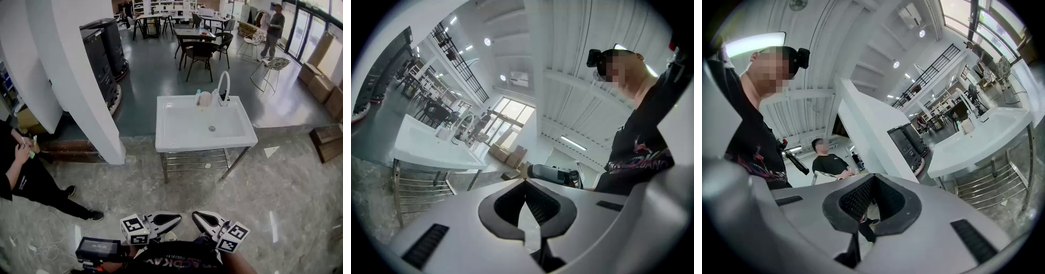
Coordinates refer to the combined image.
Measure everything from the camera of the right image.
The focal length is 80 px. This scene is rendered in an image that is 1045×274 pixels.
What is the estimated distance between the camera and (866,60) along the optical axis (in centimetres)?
445.6

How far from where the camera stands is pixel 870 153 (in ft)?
5.780

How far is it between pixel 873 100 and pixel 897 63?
12.141 feet

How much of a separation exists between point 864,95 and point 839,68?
2128 mm

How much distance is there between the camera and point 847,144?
4.623m

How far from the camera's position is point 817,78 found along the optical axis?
4.174 ft

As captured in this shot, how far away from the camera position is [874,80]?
645.8cm

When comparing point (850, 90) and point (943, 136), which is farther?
point (943, 136)

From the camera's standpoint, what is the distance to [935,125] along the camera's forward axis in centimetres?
391.6

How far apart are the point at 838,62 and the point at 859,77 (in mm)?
5220

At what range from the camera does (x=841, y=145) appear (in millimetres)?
4392

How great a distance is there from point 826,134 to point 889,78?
693.9 centimetres

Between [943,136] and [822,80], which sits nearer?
[822,80]

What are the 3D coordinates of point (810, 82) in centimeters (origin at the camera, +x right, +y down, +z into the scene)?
(-131.5, -105.0, 122.9)

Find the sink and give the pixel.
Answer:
(980,141)

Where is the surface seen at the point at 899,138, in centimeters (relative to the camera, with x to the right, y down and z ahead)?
(49.6, 9.8, 160.6)

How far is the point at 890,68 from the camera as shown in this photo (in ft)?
19.231

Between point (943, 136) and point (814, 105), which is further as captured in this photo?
point (943, 136)
